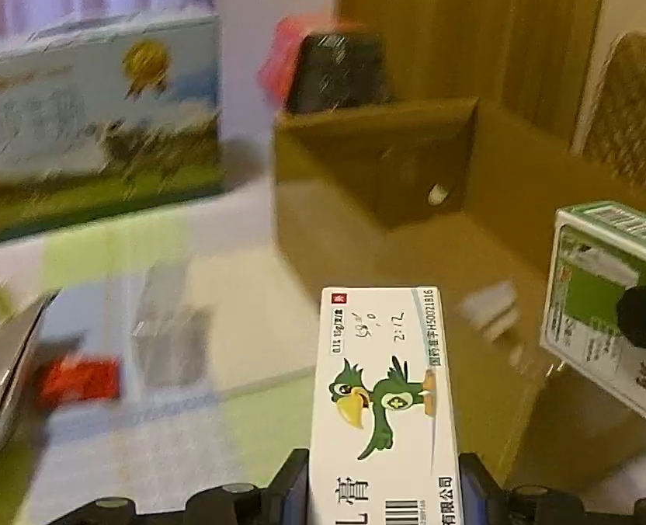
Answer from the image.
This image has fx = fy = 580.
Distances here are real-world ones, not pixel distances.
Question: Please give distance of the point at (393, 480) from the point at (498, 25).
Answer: About 86.1 centimetres apart.

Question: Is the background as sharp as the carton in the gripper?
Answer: No, the background is blurry while the held carton is fairly sharp.

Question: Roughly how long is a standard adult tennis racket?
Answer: About 27 inches (69 cm)

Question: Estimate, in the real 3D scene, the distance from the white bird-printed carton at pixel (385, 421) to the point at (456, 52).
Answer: approx 80.1 centimetres

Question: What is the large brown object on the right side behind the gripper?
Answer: An open cardboard box

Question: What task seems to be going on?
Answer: A gripper is holding a small medicine carton, perhaps to put it into or take it out of the cardboard box.

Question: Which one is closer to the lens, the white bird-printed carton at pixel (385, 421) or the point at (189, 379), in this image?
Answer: Should be the white bird-printed carton at pixel (385, 421).

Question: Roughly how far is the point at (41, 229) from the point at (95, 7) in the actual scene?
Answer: It's about 96.7 centimetres.

